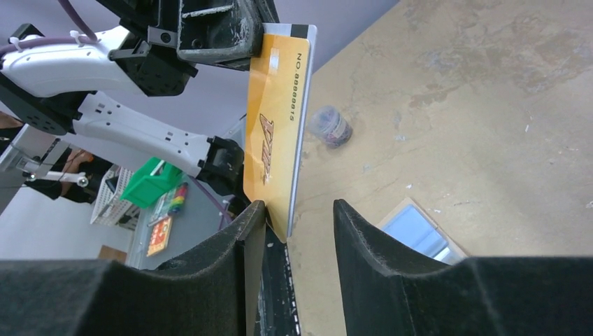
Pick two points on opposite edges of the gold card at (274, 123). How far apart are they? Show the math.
Actual span ~ 7.7 cm
Endpoints: (267, 208), (282, 35)
Span in the image = sqrt((282 - 267)**2 + (208 - 35)**2) = 174 px
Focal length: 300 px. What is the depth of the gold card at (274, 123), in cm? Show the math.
Distance from the camera = focal length * actual span / span in the image = 300 * 7.7 / 174 = 13.3 cm
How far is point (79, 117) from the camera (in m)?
0.434
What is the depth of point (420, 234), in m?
0.367
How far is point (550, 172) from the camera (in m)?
0.316
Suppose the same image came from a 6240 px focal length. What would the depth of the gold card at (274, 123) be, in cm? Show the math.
Distance from the camera = focal length * actual span / span in the image = 6240 * 7.7 / 174 = 276.1 cm
